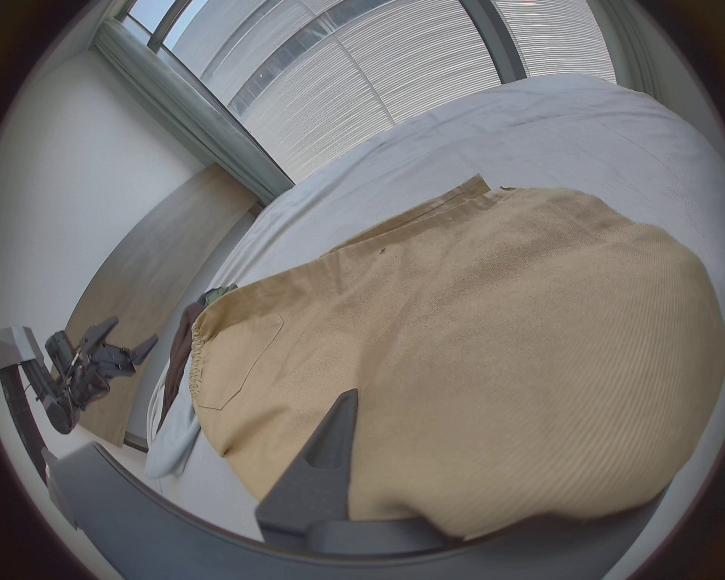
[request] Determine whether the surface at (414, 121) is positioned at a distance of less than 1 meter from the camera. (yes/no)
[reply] Yes.
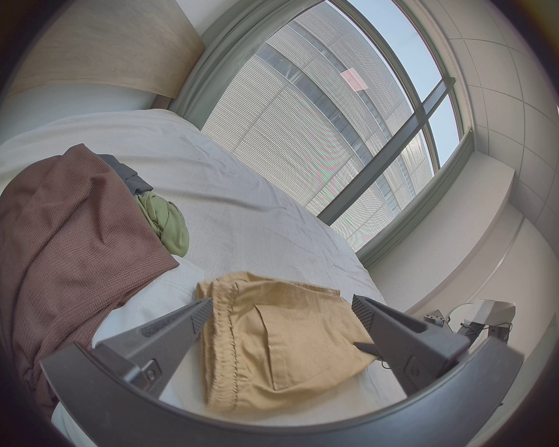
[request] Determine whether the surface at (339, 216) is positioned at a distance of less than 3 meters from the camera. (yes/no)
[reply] Yes.
